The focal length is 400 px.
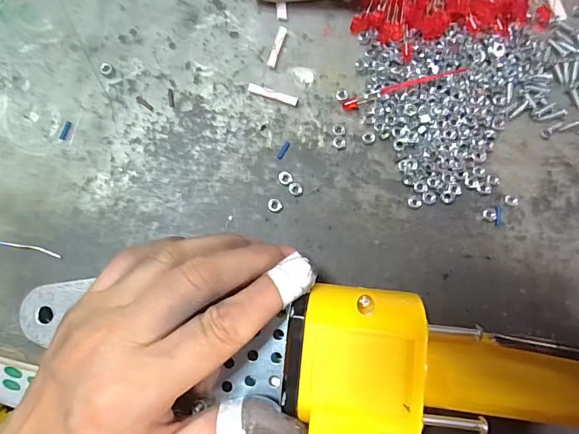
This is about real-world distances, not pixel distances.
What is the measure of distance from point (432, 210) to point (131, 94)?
0.175 metres

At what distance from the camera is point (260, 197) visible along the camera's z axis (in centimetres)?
21.2

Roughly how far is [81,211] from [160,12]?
0.119m

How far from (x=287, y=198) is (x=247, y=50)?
0.284ft

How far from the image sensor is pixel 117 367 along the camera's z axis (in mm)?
135

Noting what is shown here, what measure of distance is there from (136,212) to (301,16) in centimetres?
14.2

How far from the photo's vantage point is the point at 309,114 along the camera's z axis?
0.217 metres

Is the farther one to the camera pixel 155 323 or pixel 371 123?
pixel 371 123

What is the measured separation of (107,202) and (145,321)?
9.3cm

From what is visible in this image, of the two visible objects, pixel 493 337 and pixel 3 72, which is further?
pixel 3 72

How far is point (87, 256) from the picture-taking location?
0.675 feet

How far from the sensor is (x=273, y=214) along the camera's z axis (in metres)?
0.211

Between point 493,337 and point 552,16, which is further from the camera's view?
point 552,16

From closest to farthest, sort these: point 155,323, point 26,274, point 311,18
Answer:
point 155,323, point 26,274, point 311,18

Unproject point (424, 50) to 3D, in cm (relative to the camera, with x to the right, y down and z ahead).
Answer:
(7.2, -8.9, 21.2)

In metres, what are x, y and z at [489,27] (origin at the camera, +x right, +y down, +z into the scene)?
(0.108, -0.102, 0.214)

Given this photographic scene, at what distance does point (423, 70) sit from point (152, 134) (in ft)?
0.490

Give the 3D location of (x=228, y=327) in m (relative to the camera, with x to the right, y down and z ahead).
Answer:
(-0.022, 0.041, 0.145)

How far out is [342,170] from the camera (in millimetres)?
215

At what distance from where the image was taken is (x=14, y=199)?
21.0 centimetres

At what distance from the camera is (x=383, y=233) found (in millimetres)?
211

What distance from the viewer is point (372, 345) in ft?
0.506

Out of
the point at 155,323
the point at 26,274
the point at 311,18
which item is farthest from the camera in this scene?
the point at 311,18
